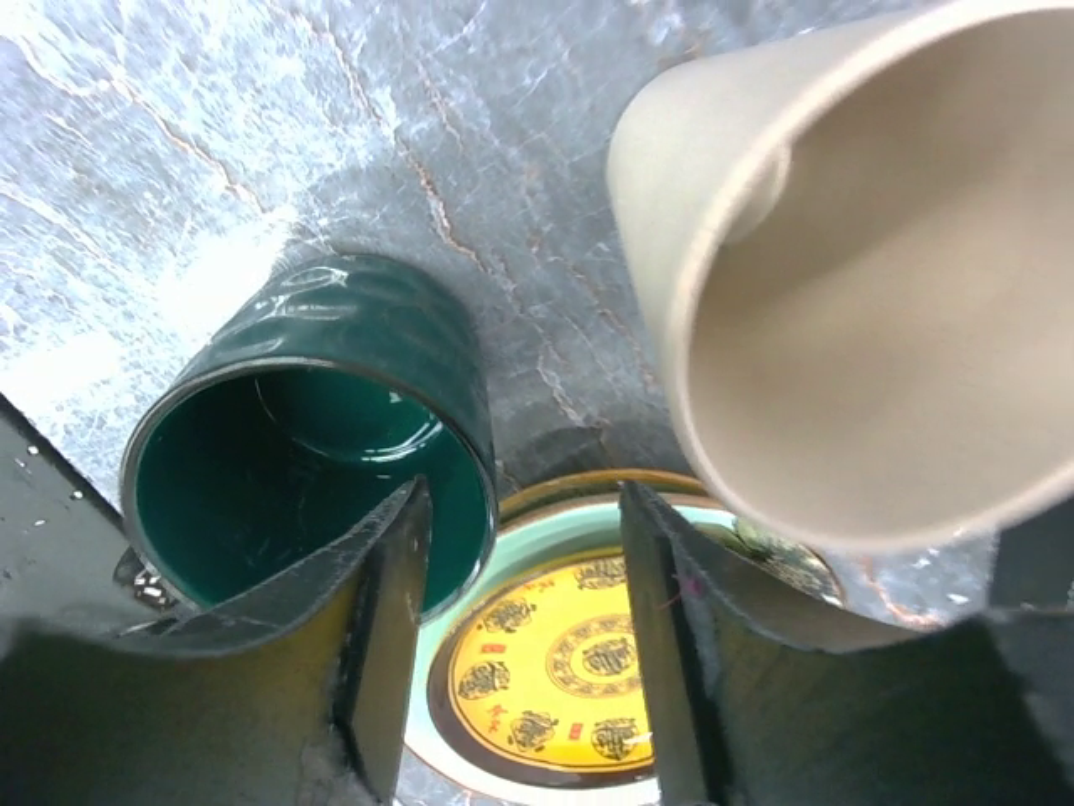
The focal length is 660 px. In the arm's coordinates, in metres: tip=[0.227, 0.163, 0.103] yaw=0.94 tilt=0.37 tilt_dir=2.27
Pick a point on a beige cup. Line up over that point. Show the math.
Beige cup: at (844, 200)
Where the gripper would land: (501, 335)
Error right in the picture ≈ 0.095 m
Error up in the picture ≈ 0.052 m
Picture right, in the arm's axes = (cos(yaw), sin(yaw)) = (cos(0.94), sin(0.94)) = (0.590, 0.808)
Picture up, in the arm's axes = (-sin(yaw), cos(yaw)) = (-0.808, 0.590)
Move = error right · picture right + error up · picture up = 0.095 · (0.590, 0.808) + 0.052 · (-0.808, 0.590) = (0.014, 0.107) m
Target = tip + move = (0.227, 0.163) + (0.014, 0.107) = (0.241, 0.270) m
Length of the move = √(0.014² + 0.107²) = 0.108 m
Lined up to begin with (within 0.02 m)? 0.108 ≥ 0.02, so no
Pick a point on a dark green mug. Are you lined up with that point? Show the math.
Dark green mug: at (338, 390)
Where the gripper would land: (501, 335)
Error right in the picture ≈ -0.058 m
Error up in the picture ≈ -0.015 m
Picture right, in the arm's axes = (cos(yaw), sin(yaw)) = (cos(0.94), sin(0.94)) = (0.590, 0.808)
Picture up, in the arm's axes = (-sin(yaw), cos(yaw)) = (-0.808, 0.590)
Move = error right · picture right + error up · picture up = -0.058 · (0.590, 0.808) + (-0.015) · (-0.808, 0.590) = (-0.022, -0.056) m
Target = tip + move = (0.227, 0.163) + (-0.022, -0.056) = (0.205, 0.107) m
Length of the move = √((-0.022)² + (-0.056)²) = 0.060 m
Lined up (within 0.02 m)? 0.060 ≥ 0.02, so no
